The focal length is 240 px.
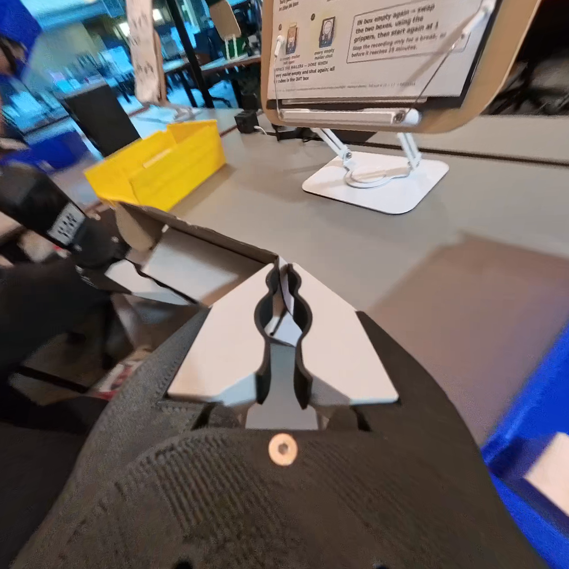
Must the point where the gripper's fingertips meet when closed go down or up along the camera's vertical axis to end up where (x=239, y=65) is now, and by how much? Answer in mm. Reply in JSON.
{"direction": "up", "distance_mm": 1955}

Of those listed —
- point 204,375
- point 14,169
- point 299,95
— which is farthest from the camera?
point 299,95

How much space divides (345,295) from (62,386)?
1.22m

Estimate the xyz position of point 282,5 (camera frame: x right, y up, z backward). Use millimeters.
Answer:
(-3, 385, -329)

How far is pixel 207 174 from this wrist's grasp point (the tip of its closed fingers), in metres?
0.59

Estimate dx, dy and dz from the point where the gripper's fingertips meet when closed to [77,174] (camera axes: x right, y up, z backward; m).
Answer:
(-0.841, 0.434, -0.818)

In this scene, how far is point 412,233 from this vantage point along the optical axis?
1.118ft

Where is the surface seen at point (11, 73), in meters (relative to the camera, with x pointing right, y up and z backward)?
(-0.603, 0.466, -0.528)

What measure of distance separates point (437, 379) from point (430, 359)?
19 millimetres

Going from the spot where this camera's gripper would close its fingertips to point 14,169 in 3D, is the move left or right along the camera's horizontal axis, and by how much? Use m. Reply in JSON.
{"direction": "left", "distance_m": 0.218}

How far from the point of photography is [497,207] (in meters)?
0.33

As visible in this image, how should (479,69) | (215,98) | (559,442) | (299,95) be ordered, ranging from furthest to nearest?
(215,98), (299,95), (479,69), (559,442)

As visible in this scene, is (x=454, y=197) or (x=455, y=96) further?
(x=454, y=197)

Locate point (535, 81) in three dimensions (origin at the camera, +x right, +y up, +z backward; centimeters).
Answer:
(204.2, 165.1, -194.3)

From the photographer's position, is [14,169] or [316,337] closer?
[316,337]

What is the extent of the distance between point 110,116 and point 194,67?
0.80m

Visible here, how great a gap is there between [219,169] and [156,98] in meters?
0.72

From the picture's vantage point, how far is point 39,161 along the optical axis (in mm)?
1054

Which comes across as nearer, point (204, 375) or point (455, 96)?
point (204, 375)

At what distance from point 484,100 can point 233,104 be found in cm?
446.2

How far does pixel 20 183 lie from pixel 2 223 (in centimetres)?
78.7

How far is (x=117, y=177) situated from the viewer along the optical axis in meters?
0.63

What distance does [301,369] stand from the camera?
7.2 centimetres

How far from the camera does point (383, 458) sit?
4.9cm

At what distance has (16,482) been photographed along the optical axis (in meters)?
0.20

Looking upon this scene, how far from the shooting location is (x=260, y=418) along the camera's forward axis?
0.769 feet

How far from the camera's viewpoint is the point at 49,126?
215.8 cm
